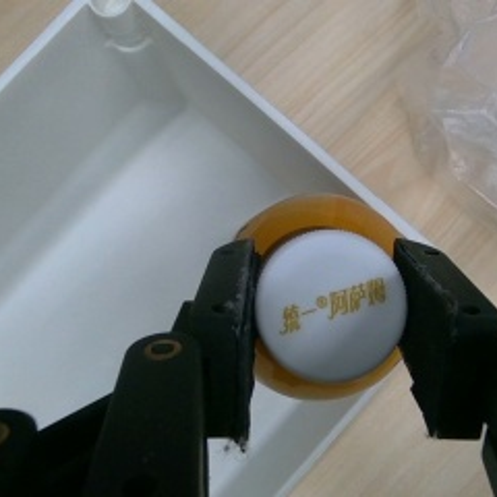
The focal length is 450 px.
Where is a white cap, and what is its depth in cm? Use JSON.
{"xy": [330, 293], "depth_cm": 9.1}
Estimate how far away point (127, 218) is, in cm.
25.6
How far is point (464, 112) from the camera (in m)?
0.21
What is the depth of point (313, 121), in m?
0.26
